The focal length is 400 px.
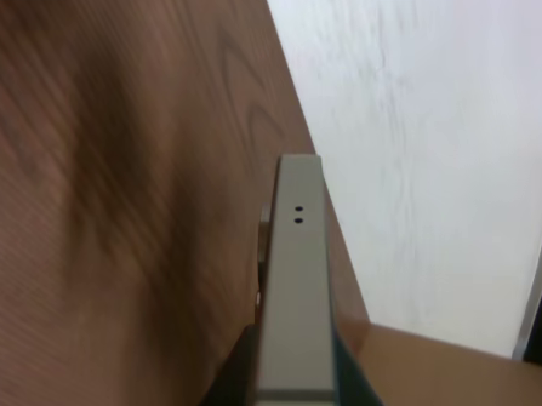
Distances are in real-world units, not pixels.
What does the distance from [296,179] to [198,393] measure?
0.458 metres

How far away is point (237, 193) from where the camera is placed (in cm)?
50.3

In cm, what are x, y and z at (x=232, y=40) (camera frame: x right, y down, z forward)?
(-4.3, -18.4, 45.3)

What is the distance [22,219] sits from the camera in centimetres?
29.5

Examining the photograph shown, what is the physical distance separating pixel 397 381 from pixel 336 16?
2.913 ft

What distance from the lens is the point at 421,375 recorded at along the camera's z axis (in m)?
0.970

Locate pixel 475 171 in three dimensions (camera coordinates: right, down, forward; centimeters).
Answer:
(29.8, -4.6, 55.0)

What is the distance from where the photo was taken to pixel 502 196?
1.847 ft

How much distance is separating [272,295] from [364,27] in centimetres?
45.6

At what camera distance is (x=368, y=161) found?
0.631m

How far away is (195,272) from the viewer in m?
0.458

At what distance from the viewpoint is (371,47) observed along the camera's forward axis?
0.478m

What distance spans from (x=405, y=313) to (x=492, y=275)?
313 mm

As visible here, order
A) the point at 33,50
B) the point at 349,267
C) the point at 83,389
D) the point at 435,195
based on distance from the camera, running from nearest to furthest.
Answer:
the point at 33,50 < the point at 83,389 < the point at 435,195 < the point at 349,267

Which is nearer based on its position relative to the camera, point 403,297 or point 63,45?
point 63,45

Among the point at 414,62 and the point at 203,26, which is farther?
the point at 414,62

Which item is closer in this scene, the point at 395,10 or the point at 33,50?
the point at 33,50

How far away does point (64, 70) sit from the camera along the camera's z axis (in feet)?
1.001

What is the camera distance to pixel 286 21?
1.654 ft

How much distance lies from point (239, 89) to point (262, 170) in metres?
0.116

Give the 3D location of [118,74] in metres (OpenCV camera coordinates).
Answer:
(-0.127, -0.108, 0.341)

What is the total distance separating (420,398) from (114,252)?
34.63 inches

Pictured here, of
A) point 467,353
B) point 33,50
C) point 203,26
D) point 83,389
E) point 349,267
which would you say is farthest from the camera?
point 467,353
